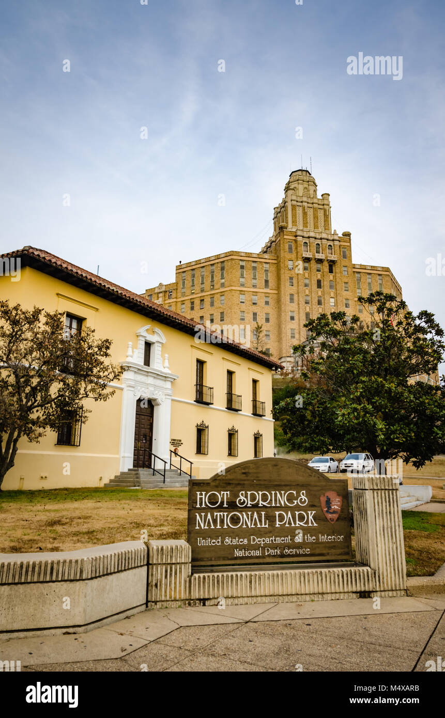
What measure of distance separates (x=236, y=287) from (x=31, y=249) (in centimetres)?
6215

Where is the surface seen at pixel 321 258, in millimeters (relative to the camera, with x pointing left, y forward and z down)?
(-16430, 77688, -16729)

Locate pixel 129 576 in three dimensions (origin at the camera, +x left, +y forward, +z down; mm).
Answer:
(898, 4555, 2110)

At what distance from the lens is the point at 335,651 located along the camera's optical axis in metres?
3.66

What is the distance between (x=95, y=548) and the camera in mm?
4660

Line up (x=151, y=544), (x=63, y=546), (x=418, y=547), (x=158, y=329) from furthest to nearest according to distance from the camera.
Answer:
(x=158, y=329), (x=418, y=547), (x=63, y=546), (x=151, y=544)

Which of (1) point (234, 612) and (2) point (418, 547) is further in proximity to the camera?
(2) point (418, 547)

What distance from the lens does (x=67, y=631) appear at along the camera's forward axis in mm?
3939

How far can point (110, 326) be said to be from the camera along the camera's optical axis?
18625 millimetres

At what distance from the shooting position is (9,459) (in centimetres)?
1291

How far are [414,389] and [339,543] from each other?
696 cm

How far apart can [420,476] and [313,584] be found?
1107 inches

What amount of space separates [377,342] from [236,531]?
8.90m

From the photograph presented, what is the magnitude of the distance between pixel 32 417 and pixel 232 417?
550 inches

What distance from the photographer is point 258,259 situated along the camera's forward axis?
7838 cm

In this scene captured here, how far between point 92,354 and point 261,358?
1734 centimetres

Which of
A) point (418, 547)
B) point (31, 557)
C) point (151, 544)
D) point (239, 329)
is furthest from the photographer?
point (239, 329)

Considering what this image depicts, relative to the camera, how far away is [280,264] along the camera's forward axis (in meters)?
77.2

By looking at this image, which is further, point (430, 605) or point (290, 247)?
point (290, 247)

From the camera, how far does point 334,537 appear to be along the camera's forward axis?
5.54 metres

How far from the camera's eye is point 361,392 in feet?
37.1

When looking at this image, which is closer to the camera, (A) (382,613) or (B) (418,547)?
(A) (382,613)

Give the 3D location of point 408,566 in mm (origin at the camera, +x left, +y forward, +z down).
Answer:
(-2547, 6441, 2856)
